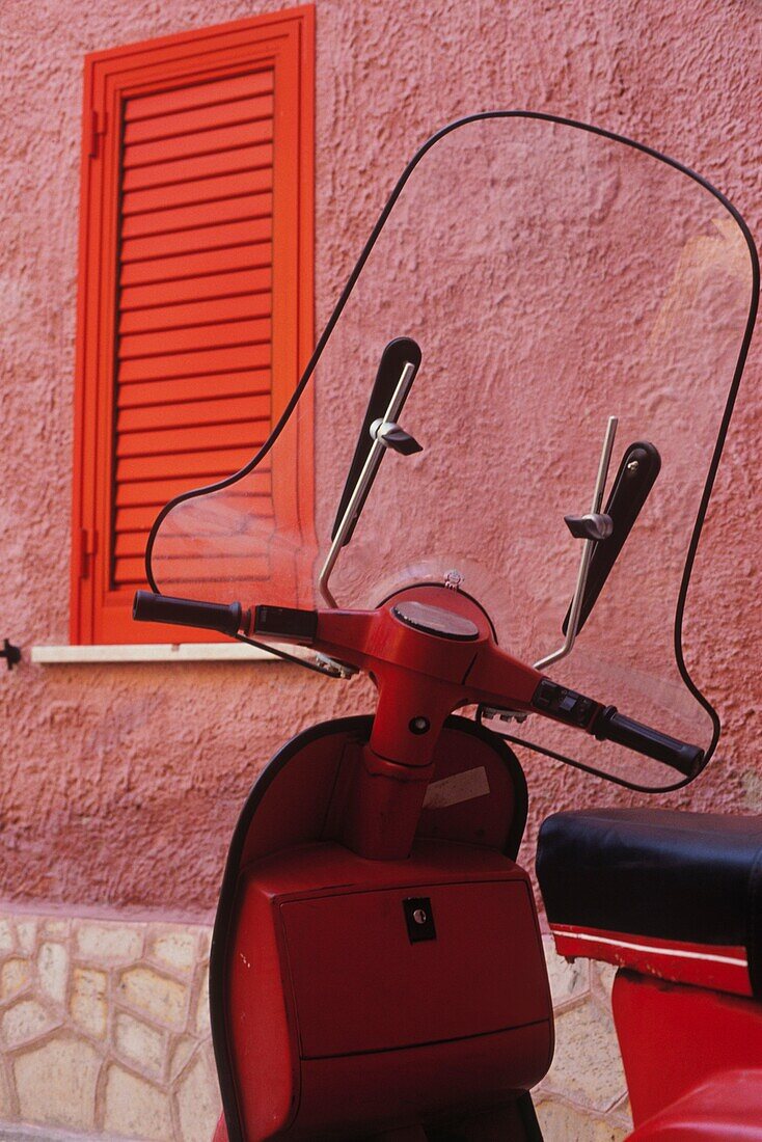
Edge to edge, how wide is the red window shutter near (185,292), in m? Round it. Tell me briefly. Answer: 0.4 metres wide.
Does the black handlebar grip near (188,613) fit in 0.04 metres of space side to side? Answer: Yes
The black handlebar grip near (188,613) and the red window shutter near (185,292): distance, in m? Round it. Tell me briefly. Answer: Approximately 1.6 metres.
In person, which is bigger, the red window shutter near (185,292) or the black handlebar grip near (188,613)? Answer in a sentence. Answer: It'd be the red window shutter.
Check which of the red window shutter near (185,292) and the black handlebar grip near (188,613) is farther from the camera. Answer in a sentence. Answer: The red window shutter is farther.
